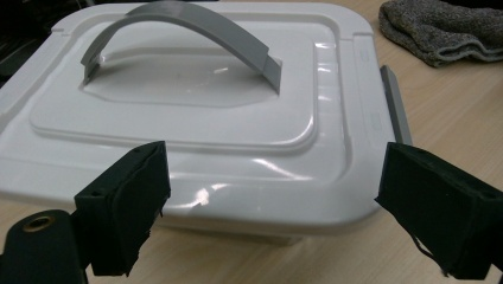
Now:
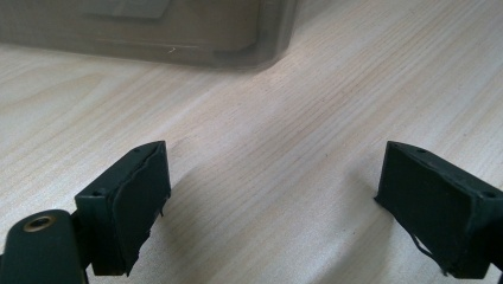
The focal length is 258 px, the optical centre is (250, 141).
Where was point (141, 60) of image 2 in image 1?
[242, 249]
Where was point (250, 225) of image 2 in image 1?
out of view
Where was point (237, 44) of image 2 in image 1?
[300, 239]
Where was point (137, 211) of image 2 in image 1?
on the gripper
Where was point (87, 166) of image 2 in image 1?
out of view
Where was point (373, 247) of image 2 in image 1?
out of view
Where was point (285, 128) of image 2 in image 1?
out of view
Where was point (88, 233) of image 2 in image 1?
on the gripper
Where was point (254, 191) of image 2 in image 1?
out of view
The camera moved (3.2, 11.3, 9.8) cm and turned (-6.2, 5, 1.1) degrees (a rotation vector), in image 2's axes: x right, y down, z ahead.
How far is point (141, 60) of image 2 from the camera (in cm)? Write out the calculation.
Same point in image 1: (242, 249)
Lens distortion: small
Without the rotation = (242, 249) rotated by (6.2, -5, -1.1) degrees = (222, 218)
Shift in y = 218 − 60 = 158 px
Pixels from centre = 218 − 141 = 77 px
Depth = (focal length × move down − pixels from centre × move ahead) ÷ shift = (258 × 11.3 − 77 × 9.8) ÷ 158 = (2915.4 − 754.6) ÷ 158 = 2160.8 ÷ 158 = 13.7 cm
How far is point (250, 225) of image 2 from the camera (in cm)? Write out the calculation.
Same point in image 1: out of view, so can't triangulate
Depth ≈ 9.6 cm
